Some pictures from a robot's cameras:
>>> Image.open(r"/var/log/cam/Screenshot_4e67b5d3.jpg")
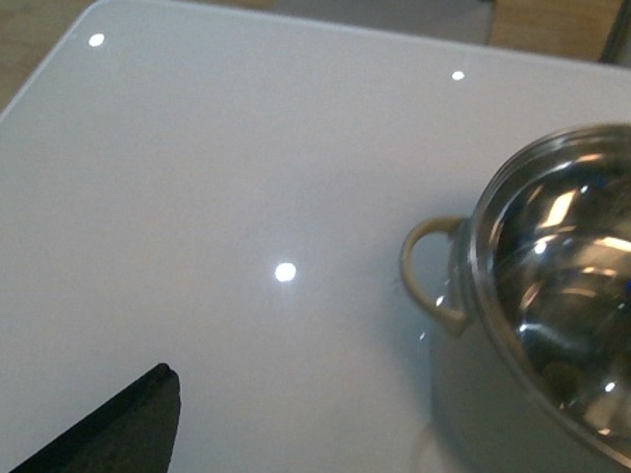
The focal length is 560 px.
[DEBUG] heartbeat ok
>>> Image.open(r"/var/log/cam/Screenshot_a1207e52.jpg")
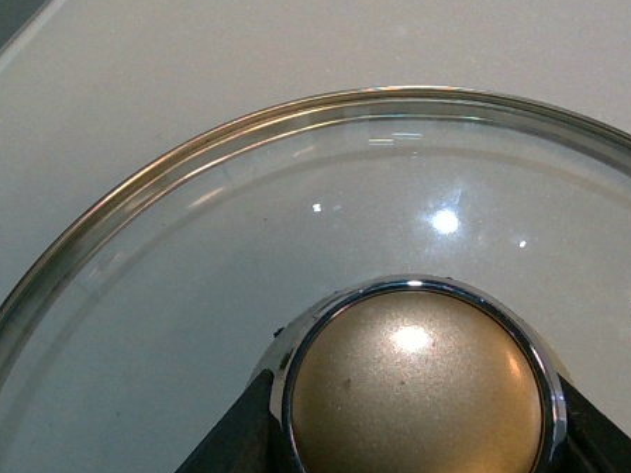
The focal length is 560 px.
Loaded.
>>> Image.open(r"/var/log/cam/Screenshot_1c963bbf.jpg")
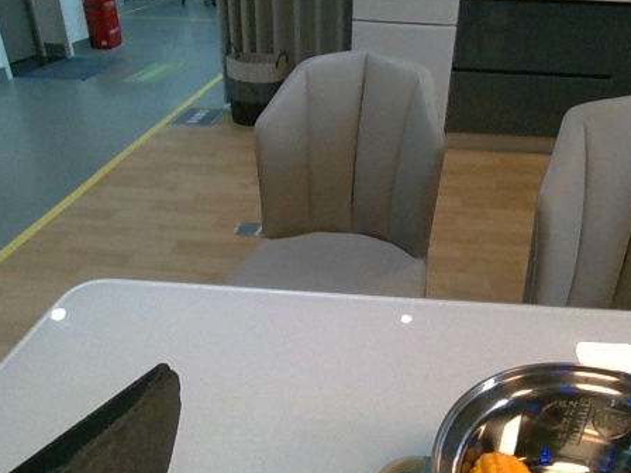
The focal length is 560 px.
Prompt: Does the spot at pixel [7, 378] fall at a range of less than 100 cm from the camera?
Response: yep

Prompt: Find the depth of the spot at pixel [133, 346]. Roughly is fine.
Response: 69 cm

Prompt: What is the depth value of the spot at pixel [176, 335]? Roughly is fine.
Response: 70 cm

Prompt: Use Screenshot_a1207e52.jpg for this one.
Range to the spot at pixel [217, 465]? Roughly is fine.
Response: 7 cm

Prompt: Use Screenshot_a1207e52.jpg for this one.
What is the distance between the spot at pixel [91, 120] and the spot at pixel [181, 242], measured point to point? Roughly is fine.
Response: 8 cm

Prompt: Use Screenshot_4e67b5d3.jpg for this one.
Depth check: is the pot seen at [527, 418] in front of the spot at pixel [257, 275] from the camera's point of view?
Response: yep

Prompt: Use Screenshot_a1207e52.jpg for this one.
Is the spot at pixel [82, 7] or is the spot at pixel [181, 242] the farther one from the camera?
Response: the spot at pixel [82, 7]

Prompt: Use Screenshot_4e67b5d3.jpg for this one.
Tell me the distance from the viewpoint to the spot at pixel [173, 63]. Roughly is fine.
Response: 65 cm

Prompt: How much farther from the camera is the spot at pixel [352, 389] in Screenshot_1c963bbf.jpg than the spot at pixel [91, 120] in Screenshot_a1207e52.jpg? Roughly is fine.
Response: 38 cm

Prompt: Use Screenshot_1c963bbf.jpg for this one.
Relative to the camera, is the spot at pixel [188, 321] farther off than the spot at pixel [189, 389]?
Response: yep

